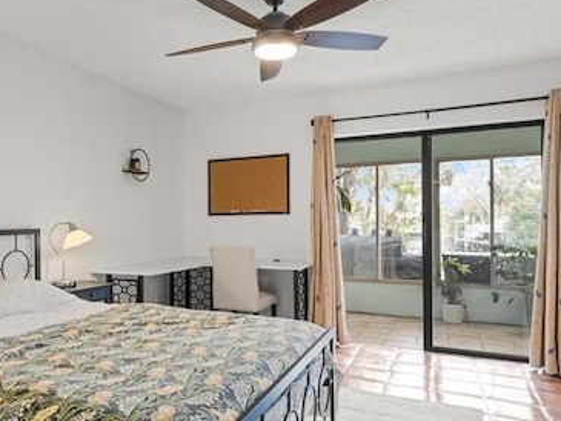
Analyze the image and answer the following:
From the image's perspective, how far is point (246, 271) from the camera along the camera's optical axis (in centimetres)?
424

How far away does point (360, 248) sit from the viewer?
5.96 m

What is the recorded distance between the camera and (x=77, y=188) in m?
3.79

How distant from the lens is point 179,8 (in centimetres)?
287

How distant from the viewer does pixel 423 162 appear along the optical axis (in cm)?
477

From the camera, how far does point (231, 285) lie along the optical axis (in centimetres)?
430

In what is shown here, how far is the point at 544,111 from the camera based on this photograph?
4373 mm

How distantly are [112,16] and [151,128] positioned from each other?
6.72ft

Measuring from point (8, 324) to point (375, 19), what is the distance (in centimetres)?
292

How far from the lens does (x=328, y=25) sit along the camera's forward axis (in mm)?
3291

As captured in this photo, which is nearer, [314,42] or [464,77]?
[314,42]

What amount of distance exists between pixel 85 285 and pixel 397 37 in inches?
118

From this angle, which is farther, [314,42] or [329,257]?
[329,257]

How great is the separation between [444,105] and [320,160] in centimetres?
121

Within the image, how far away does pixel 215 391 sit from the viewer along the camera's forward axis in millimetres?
1438

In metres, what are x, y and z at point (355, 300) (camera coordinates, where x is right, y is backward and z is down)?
(0.92, -6.16, 1.16)

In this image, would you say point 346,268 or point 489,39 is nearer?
point 489,39

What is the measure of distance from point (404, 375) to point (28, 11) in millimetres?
3846

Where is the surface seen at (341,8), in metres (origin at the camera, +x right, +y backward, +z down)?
(0.28, -2.43, -0.99)

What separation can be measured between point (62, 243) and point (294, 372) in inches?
99.6

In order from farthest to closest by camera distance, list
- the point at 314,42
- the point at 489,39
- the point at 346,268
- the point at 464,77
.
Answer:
1. the point at 346,268
2. the point at 464,77
3. the point at 489,39
4. the point at 314,42

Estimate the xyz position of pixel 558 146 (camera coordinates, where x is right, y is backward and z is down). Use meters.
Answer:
(2.18, -4.18, -0.50)

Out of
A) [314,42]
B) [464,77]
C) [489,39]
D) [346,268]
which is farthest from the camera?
[346,268]
